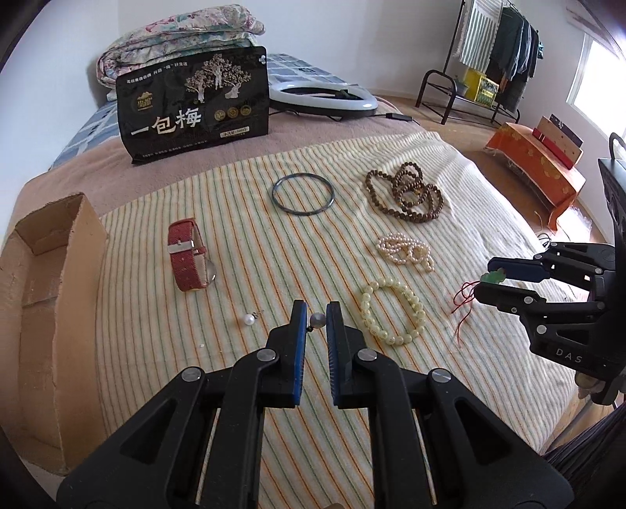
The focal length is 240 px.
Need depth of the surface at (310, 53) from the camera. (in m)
1.235
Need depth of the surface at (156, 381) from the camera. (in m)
0.130
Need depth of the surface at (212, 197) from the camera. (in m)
0.250
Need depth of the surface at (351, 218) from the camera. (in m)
0.247
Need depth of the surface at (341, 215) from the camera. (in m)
0.249
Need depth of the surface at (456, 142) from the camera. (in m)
1.269
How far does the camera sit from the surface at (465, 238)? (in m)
0.252
